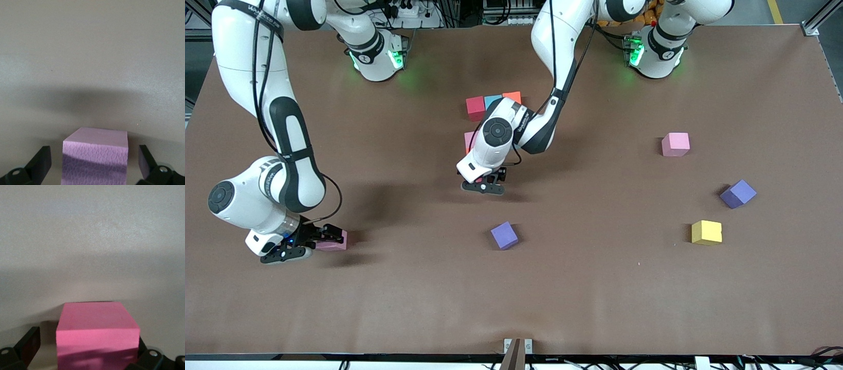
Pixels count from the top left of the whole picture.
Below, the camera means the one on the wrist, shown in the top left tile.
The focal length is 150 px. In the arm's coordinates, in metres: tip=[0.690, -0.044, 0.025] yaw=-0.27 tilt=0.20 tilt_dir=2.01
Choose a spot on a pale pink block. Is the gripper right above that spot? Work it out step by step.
Pale pink block: pixel (95, 156)
Going straight down, the gripper lands at: (94, 147)
Error right in the image ≈ 0.006 m
Error up in the image ≈ 0.002 m
Image right, in the arm's axes = (cos(yaw), sin(yaw)) = (cos(-0.27), sin(-0.27)) = (0.964, -0.267)
Image up, in the arm's axes = (-sin(yaw), cos(yaw)) = (0.267, 0.964)
Move = error right × image right + error up × image up = 0.006 × (0.964, -0.267) + 0.002 × (0.267, 0.964) = (0.006, 0.000) m
New position = tip + move = (0.690, -0.044) + (0.006, 0.000) = (0.696, -0.044) m
Distance to move = √(0.006² + 0.000²) = 0.006 m
Lined up (within 0.02 m)? 0.006 < 0.02, so yes
